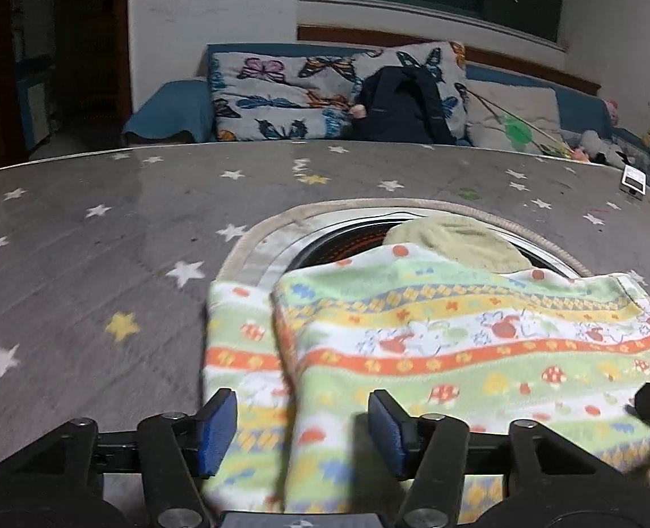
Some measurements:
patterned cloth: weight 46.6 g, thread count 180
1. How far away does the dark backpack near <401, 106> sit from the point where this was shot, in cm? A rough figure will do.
It's 146 centimetres away.
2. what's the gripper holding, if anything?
nothing, it's not gripping anything
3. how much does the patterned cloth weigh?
46.6 g
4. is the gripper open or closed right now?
the gripper is open.
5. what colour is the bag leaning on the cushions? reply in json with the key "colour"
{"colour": "black"}
